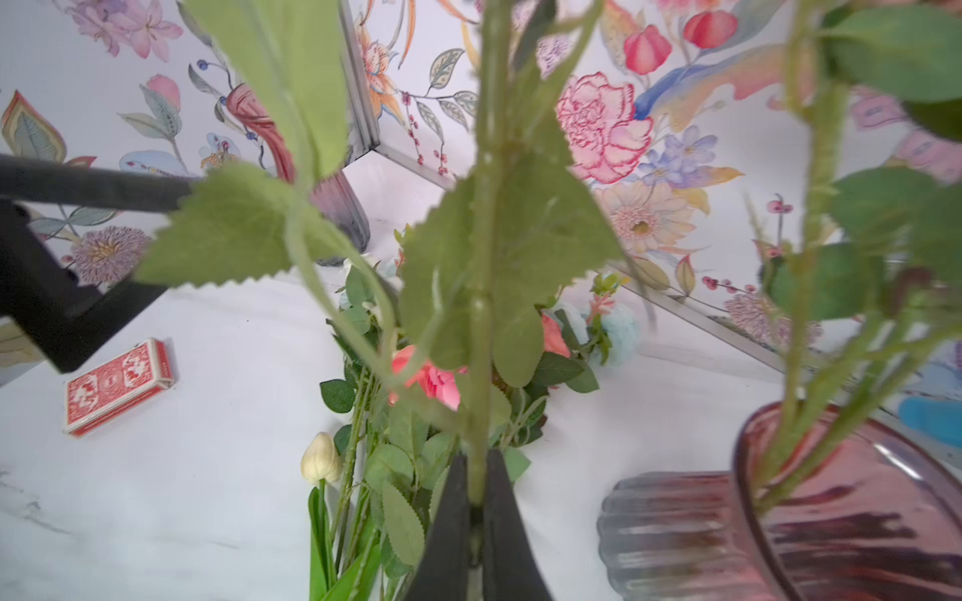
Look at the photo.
Operator: In terms of width, is the white bud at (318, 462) larger than 2 inches?
A) Yes
B) No
Robot: B
Operator: Hey, can you tell me whether the red card box at (135, 376) is closer to the camera or farther from it than the vase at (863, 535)?
A) farther
B) closer
Robot: A
Operator: hey, quick one: if someone slid the vase over to the white bud, would it be getting closer to the camera or farther from it?
A) farther
B) closer
Robot: A
Operator: Down or up in the picture: which way must the vase go to end up at the red card box at (135, 376)?
A) up
B) down
Robot: A
Operator: Across the image, toward the red card box at (135, 376), which way does the white bud need to go? Left or right?
A) right
B) left
Robot: B
Operator: Which direction, right or left, would a robot push the vase to get it to the white bud?
A) left
B) right
Robot: A
